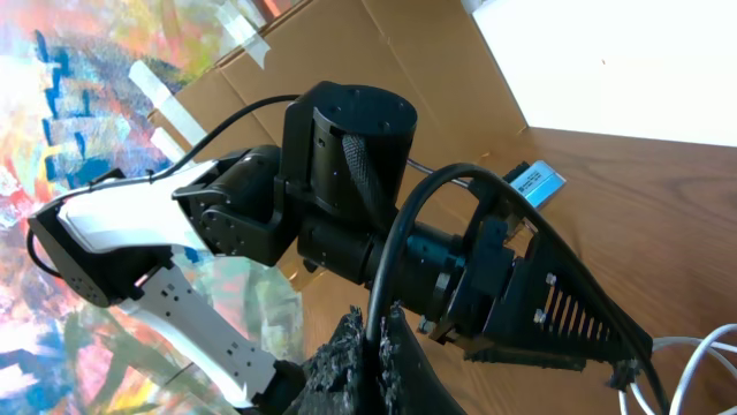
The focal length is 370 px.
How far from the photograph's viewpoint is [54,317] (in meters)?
0.993

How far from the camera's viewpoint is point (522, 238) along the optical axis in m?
0.662

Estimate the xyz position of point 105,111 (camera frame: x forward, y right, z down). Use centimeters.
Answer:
(87.3, -61.3, -22.3)

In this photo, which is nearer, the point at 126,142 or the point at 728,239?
the point at 728,239

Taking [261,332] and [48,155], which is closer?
[48,155]

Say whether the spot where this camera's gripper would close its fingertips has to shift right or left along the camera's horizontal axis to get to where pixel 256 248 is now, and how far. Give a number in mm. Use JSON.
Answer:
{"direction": "left", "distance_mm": 70}

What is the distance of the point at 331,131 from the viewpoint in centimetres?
19.1

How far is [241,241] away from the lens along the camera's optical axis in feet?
0.804

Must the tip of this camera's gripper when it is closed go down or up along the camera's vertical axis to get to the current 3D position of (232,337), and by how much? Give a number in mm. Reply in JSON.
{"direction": "down", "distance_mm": 127}

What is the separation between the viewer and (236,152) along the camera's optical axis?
29.0 centimetres

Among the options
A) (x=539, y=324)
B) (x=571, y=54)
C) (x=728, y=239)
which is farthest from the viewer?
(x=571, y=54)

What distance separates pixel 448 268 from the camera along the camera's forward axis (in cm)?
21.8

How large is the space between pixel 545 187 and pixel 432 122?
0.776 m

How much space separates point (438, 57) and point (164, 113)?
69.5cm

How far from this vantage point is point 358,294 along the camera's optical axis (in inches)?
33.62

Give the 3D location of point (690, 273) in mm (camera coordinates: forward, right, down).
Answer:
(442, 389, 81)

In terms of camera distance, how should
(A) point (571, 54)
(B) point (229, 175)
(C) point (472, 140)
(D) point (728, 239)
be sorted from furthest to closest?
(C) point (472, 140) → (A) point (571, 54) → (D) point (728, 239) → (B) point (229, 175)

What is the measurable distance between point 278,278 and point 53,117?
0.662 m

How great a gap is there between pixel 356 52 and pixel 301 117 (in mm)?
794

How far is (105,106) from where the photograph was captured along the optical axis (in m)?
0.871

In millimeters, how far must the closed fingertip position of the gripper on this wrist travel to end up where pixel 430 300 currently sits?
134

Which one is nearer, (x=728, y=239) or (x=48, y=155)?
(x=728, y=239)

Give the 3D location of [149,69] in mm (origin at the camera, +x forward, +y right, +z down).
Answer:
(866, -505, -317)

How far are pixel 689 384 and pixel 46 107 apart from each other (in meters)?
1.219

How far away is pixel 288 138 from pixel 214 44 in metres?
0.804

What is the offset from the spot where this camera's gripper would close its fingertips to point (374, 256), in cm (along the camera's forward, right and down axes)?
(13.4, 0.6, -0.4)

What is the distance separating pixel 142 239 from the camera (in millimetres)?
309
